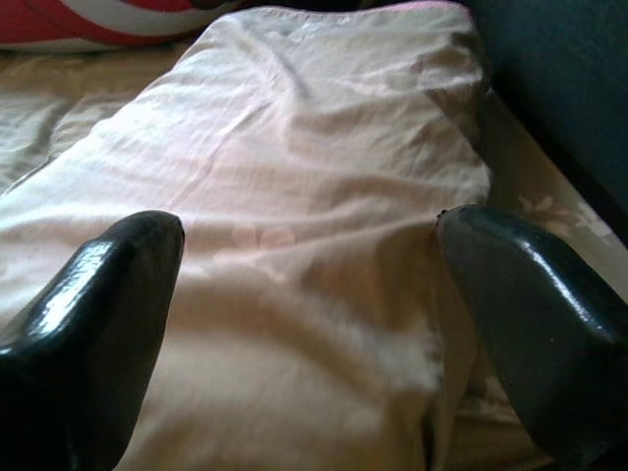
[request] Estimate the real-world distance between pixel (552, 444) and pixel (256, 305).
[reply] 137 mm
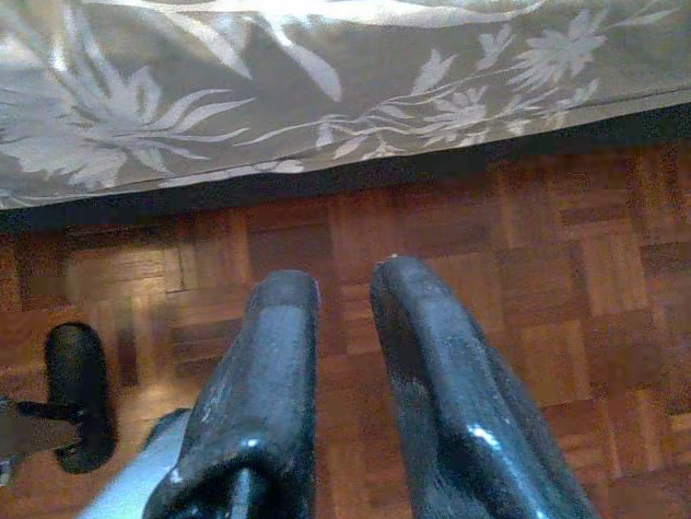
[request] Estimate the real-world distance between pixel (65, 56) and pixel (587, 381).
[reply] 838 mm
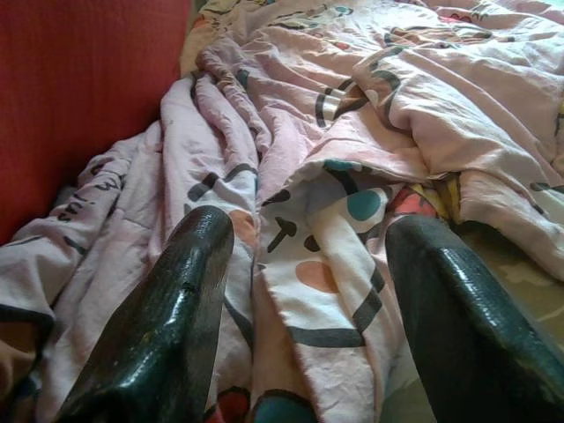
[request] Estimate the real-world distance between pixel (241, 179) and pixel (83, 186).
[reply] 125 mm
